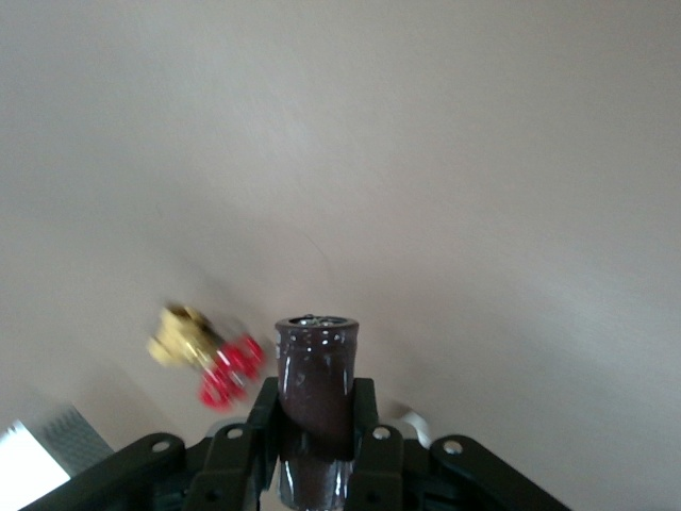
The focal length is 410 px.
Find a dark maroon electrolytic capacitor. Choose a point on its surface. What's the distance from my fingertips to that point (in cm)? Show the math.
Where the fingertips would meet: pixel (318, 416), depth ~ 16.4 cm
Dark maroon electrolytic capacitor: pixel (317, 345), depth ~ 13.2 cm
Forward = object depth - fingertip depth = 13.2 - 16.4 = -3.2 cm
Right of the fingertips ~ 0.2 cm
Down from the fingertips ~ -3.5 cm
Distance = sqrt(forward**2 + right**2 + down**2) = sqrt((-3.2)**2 + 0.2**2 + (-3.5)**2) = 4.7 cm
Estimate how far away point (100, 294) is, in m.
0.30
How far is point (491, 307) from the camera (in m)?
0.28
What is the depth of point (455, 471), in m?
0.10
